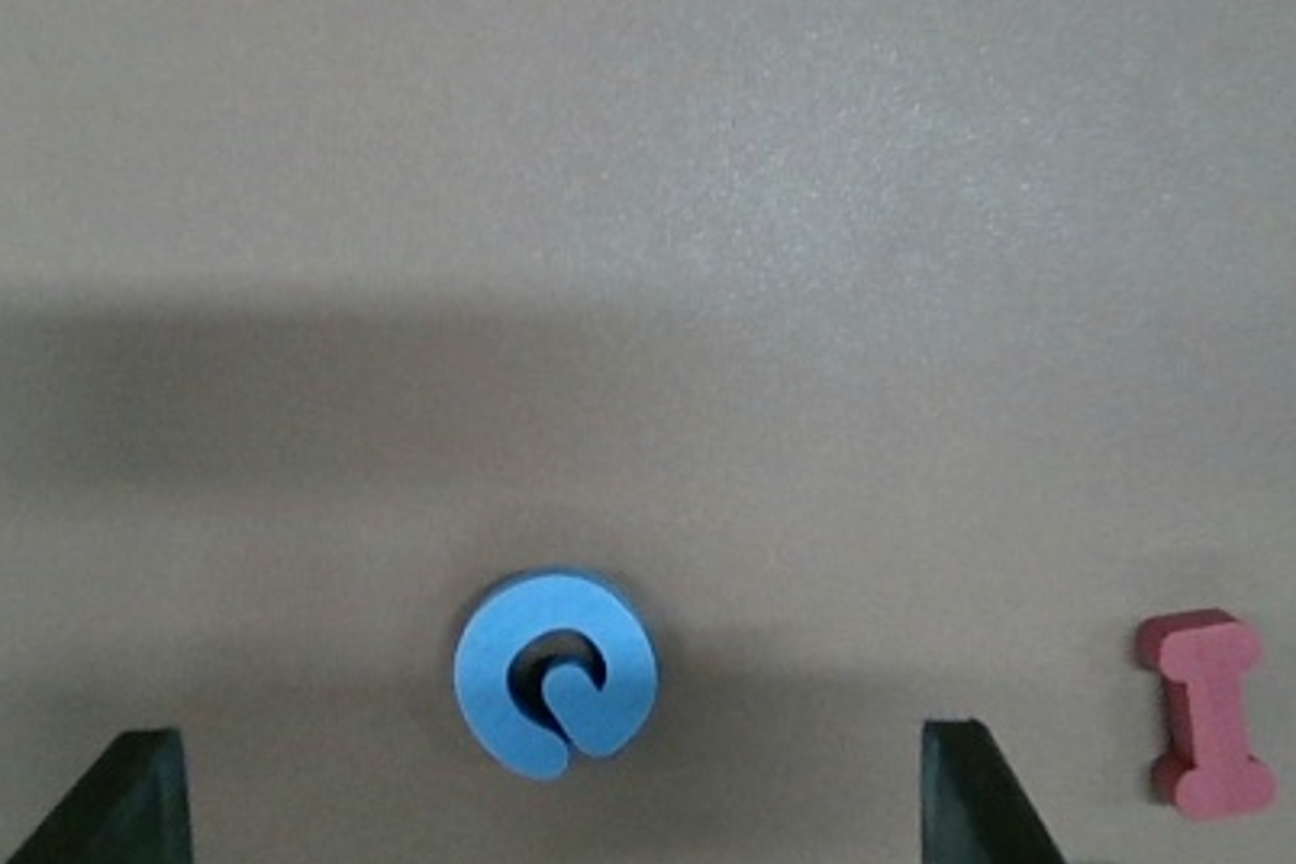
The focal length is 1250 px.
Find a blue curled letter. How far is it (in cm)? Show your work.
Location: (559, 675)
Edges: (459, 711), (646, 631)
Apparent span = √((646 - 459)² + (711 - 631)²) = 203 px
Real span ≈ 3.2 cm
Distance = focal length · real span / apparent span = 1250 · 3.2 / 203 = 19.7 cm
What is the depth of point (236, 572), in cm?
19.9
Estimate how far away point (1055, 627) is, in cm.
20.8
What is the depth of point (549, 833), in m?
0.204
